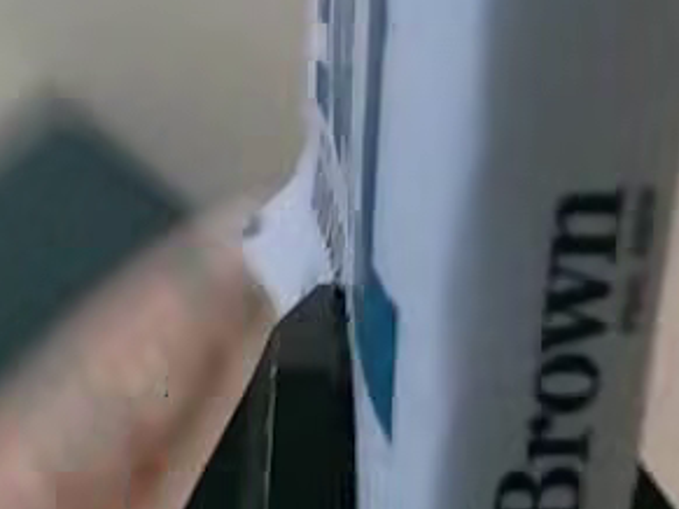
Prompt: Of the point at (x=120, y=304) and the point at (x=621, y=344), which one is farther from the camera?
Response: point at (x=120, y=304)

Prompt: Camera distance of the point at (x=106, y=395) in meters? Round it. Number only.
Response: 0.86

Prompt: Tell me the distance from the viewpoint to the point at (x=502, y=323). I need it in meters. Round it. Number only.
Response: 0.05

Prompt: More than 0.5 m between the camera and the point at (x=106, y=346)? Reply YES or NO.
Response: YES.

